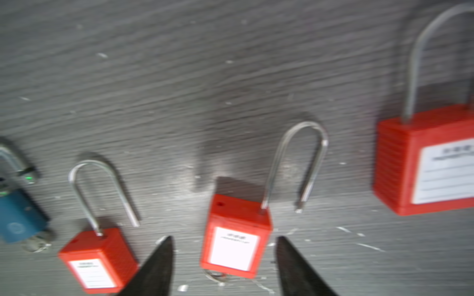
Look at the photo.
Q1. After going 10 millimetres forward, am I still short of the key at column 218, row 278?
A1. yes

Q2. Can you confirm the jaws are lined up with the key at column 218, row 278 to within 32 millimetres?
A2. no

